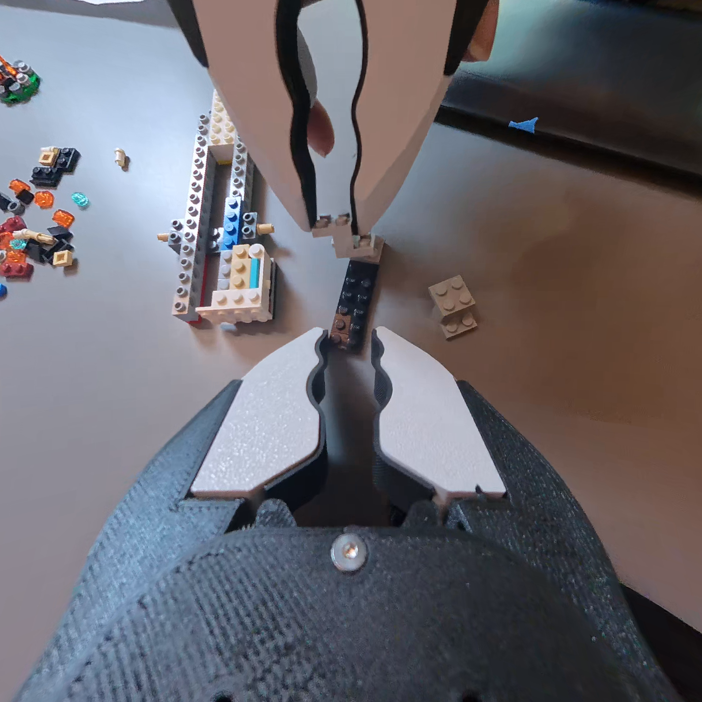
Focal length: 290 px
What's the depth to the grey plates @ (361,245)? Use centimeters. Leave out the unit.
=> 12.1
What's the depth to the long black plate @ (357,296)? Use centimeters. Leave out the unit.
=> 15.0
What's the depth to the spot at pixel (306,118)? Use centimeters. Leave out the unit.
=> 9.9
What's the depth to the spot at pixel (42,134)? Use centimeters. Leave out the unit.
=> 20.4
